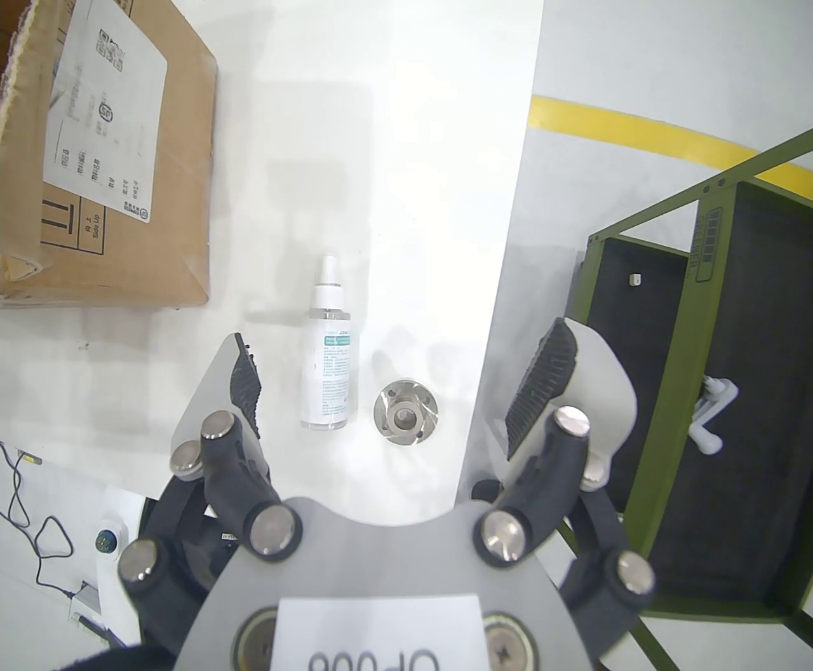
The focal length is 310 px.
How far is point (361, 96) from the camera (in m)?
0.268
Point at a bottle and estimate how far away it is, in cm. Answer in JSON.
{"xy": [326, 352], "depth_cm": 24.4}
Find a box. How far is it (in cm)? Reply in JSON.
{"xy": [108, 87], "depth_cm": 16.7}
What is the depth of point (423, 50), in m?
0.260
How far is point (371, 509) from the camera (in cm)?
27.7
